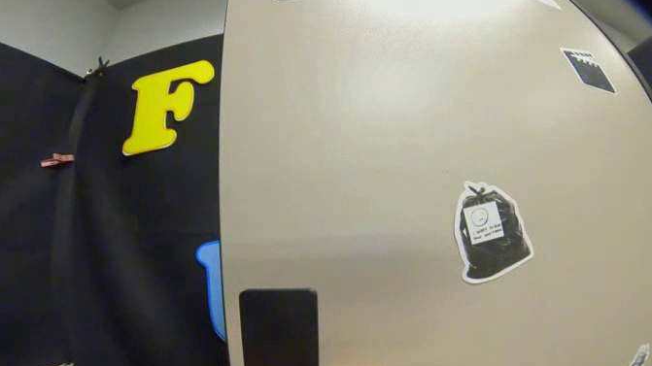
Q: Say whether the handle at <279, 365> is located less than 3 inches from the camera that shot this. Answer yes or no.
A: No
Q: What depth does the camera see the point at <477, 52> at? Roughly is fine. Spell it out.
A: Seven inches
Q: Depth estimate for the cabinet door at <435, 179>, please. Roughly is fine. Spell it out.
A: Seven inches
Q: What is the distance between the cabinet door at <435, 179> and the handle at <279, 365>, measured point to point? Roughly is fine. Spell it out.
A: Five inches
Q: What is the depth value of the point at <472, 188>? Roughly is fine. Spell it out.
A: Six inches
